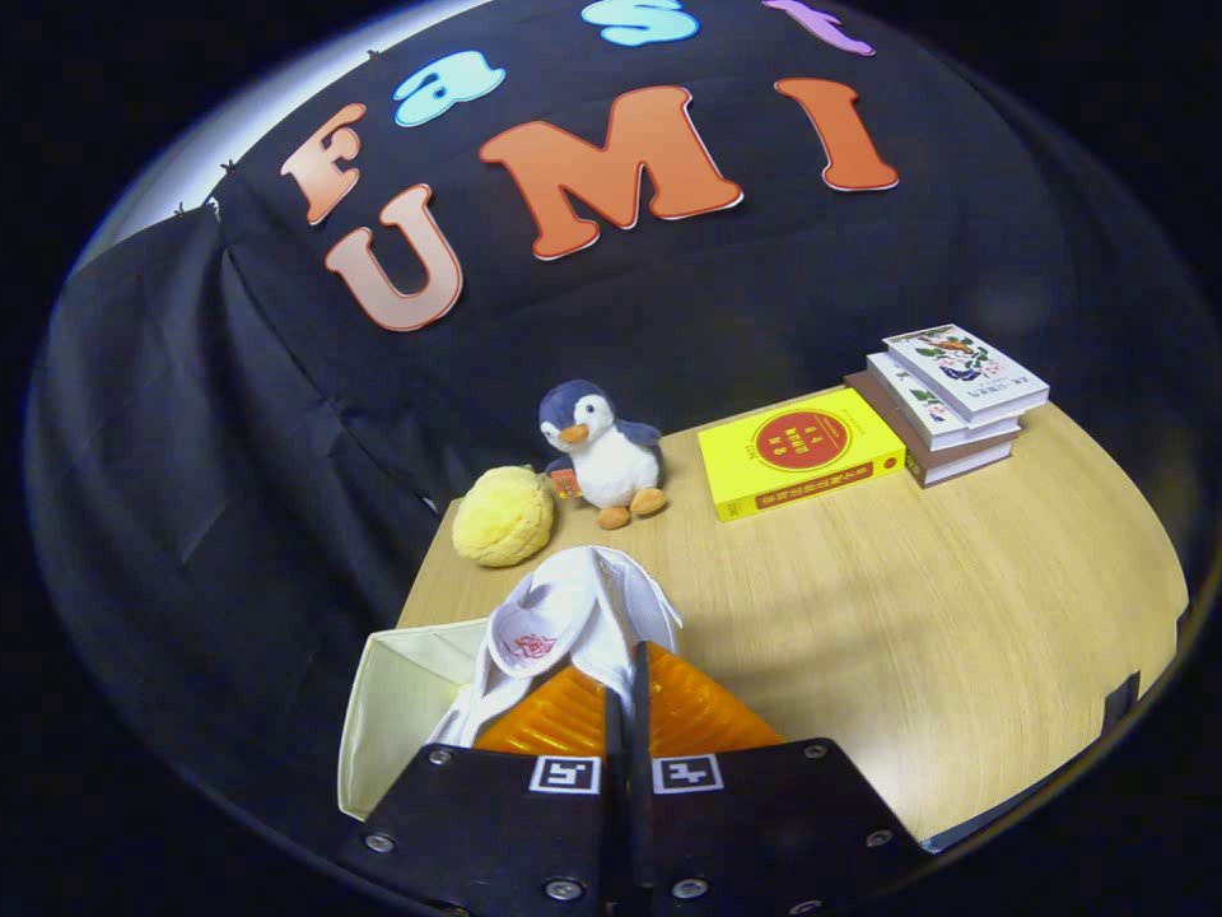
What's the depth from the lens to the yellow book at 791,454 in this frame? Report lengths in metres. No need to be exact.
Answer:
0.51 m.
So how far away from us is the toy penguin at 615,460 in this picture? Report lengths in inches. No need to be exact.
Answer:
Its depth is about 22 in.
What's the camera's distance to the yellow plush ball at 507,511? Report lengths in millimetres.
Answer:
Roughly 549 mm from the viewpoint.
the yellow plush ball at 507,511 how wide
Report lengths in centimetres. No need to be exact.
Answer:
roughly 14 cm
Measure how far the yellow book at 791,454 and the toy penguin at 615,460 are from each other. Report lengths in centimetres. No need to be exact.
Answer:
Close to 23 cm.
